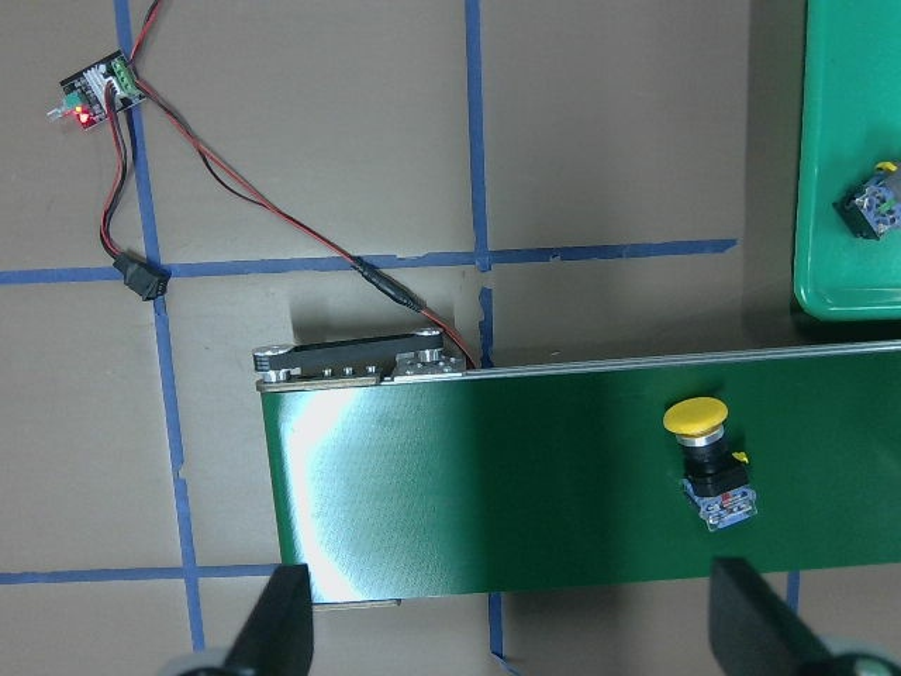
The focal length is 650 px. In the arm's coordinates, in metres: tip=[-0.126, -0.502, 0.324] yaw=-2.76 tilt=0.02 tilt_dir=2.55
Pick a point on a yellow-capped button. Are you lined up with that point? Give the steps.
Yellow-capped button: at (696, 416)
Spot straight below the gripper: (471, 376)
Offset right in the picture ≈ 0.142 m
Offset up in the picture ≈ -0.027 m
Picture right, in the arm's axes = (cos(yaw), sin(yaw)) = (cos(-2.76), sin(-2.76)) = (-0.928, -0.372)
Picture up, in the arm's axes = (-sin(yaw), cos(yaw)) = (0.372, -0.928)
Move = offset right × picture right + offset up × picture up = 0.142 × (-0.928, -0.372) + (-0.027) × (0.372, -0.928) = (-0.142, -0.028) m
Target = tip + move = (-0.126, -0.502) + (-0.142, -0.028) = (-0.268, -0.530) m
Length of the move = √((-0.142)² + (-0.028)²) = 0.145 m
Lined up (within 0.02 m)? 0.145 ≥ 0.02, so no
